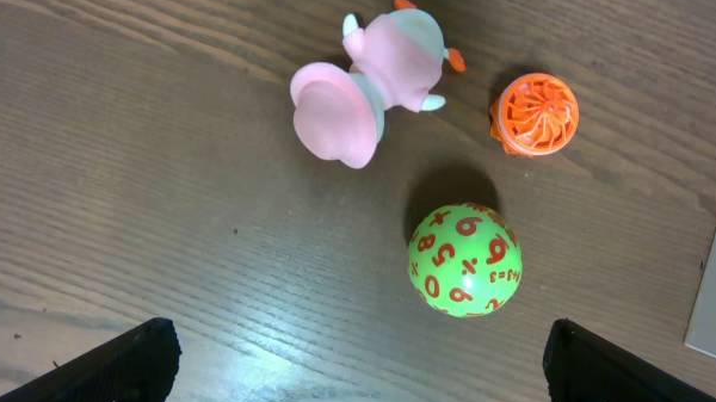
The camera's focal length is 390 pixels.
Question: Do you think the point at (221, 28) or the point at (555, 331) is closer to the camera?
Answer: The point at (555, 331).

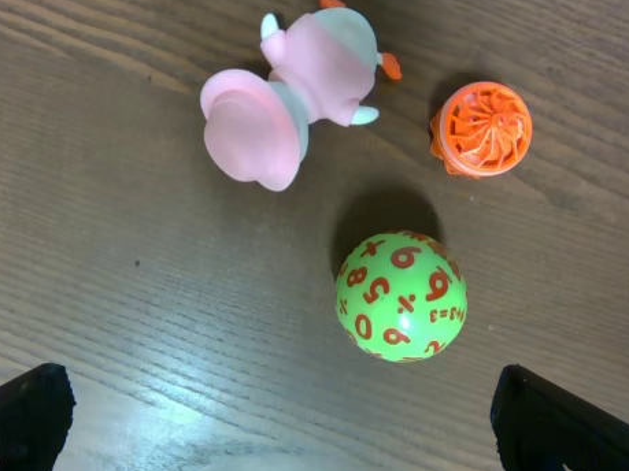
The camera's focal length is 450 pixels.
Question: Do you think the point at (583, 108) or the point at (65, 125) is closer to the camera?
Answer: The point at (65, 125).

